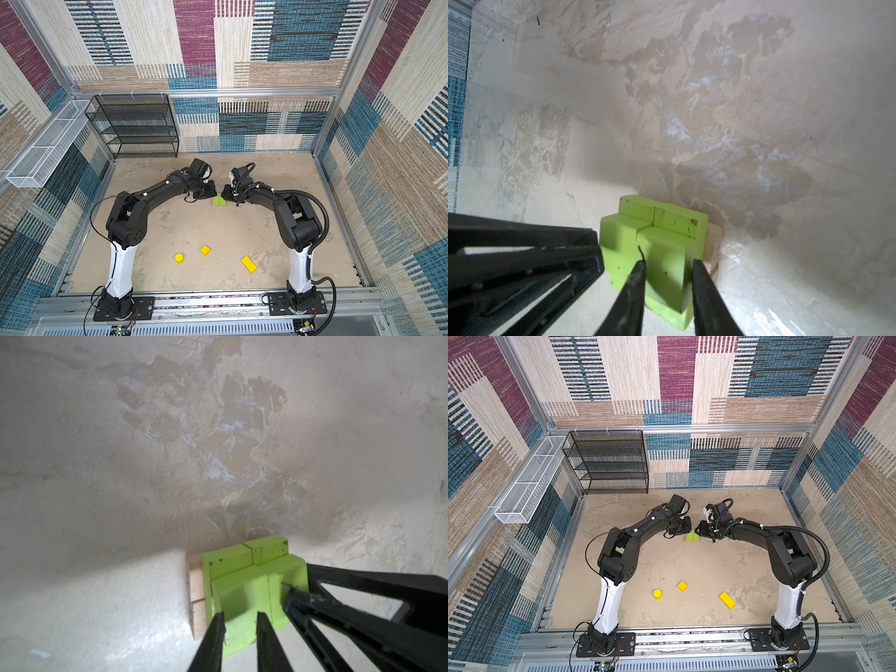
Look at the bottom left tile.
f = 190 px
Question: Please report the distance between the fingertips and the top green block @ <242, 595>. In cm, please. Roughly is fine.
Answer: 1 centimeter.

